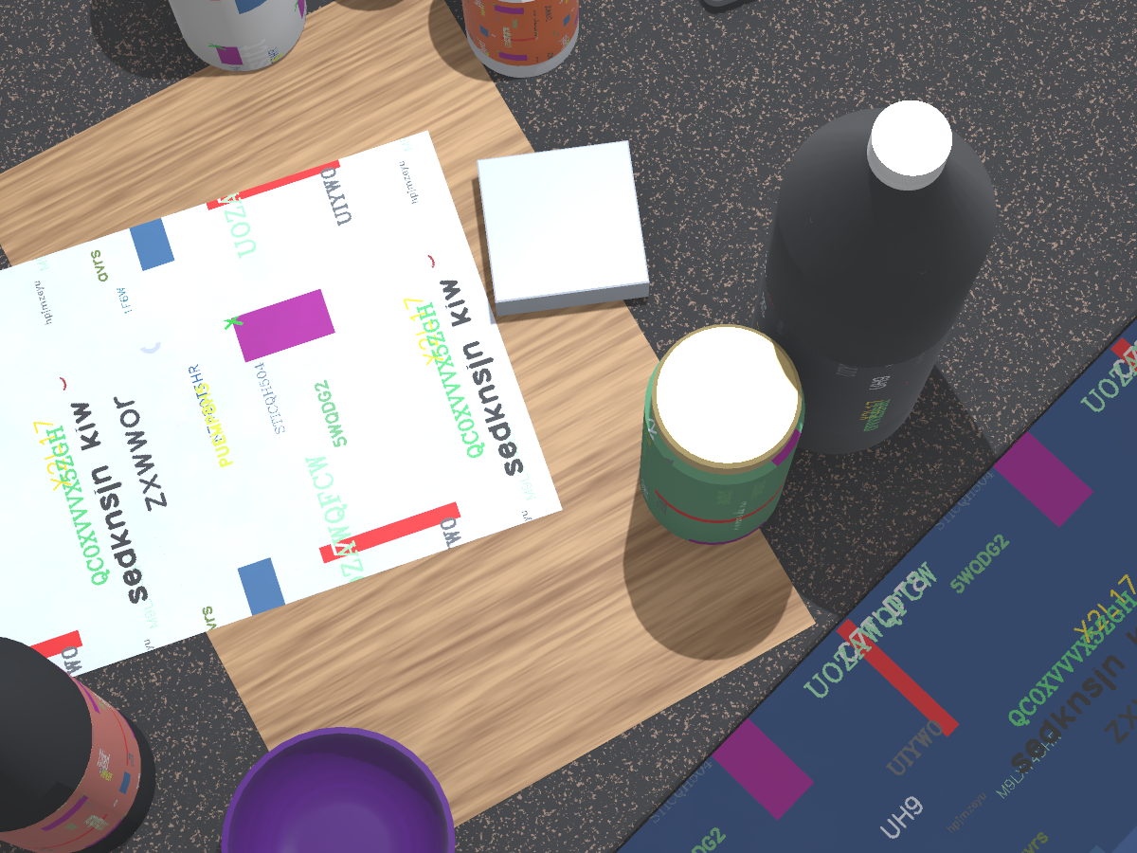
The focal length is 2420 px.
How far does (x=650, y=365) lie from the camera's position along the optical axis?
120.4 centimetres

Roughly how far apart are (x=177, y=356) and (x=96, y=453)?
6.3 cm

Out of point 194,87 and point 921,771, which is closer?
point 194,87

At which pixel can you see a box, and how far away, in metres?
[563,228], 1.197 metres

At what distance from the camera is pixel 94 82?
1.25 m

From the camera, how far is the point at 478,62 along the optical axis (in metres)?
1.25

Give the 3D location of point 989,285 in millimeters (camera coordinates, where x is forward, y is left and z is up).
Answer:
(1213, -211, 70)

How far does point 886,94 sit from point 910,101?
13.35 inches

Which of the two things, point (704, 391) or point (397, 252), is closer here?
point (704, 391)

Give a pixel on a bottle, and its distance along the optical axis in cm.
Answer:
(872, 265), 94.9 cm

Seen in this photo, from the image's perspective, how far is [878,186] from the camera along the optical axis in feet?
3.02

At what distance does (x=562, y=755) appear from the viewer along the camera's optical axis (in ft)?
3.79

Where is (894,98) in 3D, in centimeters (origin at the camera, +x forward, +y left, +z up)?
(123.9, -16.7, 16.8)

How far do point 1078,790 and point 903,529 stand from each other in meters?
0.84

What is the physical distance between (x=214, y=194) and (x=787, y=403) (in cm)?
35.0

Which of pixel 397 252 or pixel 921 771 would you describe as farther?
pixel 921 771

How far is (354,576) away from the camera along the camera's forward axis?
1.18 meters

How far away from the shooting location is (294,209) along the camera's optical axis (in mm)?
1226

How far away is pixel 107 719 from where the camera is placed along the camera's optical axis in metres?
1.05
